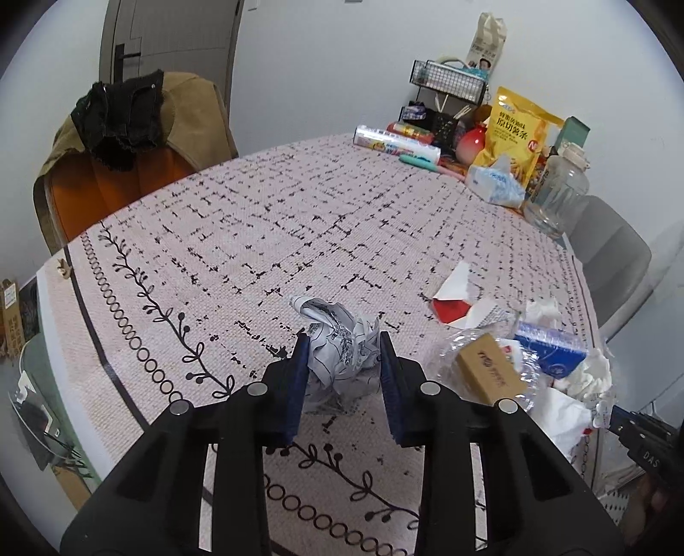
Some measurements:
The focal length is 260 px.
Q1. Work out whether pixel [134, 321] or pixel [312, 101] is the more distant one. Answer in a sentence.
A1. It would be pixel [312, 101].

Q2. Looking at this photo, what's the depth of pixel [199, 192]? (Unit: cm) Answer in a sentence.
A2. It's about 30.6 centimetres away.

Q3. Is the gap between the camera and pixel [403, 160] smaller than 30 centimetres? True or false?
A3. False

